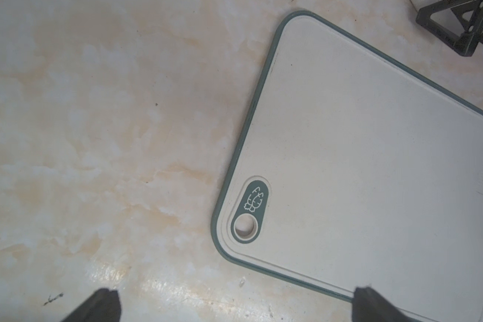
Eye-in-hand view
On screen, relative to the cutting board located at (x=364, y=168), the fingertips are lower.
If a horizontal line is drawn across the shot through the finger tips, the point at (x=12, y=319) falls below it.
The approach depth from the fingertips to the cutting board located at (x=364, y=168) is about 19.2 cm.
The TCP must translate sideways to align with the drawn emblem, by 3.6 cm to the right.
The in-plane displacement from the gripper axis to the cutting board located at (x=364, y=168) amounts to 17.2 cm to the right and 7.1 cm down.
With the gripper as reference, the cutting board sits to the right.
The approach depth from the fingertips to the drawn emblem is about 15.1 cm.
